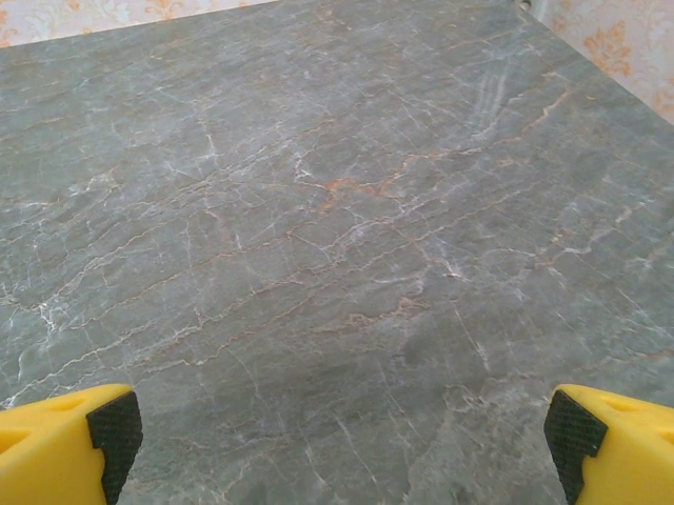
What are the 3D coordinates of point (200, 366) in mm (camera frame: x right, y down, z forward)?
(-58, 49, 169)

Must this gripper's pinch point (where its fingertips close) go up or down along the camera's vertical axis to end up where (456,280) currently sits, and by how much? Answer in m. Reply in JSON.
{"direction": "up", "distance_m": 0.021}

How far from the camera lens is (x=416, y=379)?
0.530ft

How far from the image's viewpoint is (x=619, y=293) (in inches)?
7.07

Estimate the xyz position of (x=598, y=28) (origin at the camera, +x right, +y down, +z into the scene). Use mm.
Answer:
(219, -187, 346)

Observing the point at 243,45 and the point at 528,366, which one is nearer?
the point at 528,366

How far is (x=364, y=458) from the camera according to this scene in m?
0.145

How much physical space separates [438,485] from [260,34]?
35.2 cm

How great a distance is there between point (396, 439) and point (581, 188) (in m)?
0.165

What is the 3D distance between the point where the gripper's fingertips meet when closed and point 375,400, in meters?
0.069

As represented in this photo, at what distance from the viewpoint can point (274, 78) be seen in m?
0.303

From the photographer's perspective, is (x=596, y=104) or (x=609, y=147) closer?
(x=609, y=147)

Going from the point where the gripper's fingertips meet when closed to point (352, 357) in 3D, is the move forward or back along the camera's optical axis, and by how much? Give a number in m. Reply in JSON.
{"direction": "forward", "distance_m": 0.076}

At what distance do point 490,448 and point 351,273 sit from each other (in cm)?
9.1

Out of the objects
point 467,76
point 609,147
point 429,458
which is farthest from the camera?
point 467,76

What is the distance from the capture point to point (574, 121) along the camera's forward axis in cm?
25.4

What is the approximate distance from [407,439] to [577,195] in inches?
6.15

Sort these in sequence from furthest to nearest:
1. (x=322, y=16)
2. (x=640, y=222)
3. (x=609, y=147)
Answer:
(x=322, y=16), (x=609, y=147), (x=640, y=222)

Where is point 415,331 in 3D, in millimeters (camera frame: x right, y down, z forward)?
(31, 35, 174)

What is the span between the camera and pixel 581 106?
26.3 cm

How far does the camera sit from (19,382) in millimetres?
170

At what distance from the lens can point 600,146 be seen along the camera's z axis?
0.239 meters

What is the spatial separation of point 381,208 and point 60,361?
0.163 m

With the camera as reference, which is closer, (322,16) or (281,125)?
(281,125)

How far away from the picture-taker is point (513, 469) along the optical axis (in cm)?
14.1

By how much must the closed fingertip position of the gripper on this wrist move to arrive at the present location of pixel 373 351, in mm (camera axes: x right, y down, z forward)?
(13, 7, 76)

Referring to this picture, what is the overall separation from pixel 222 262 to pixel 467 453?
0.135m
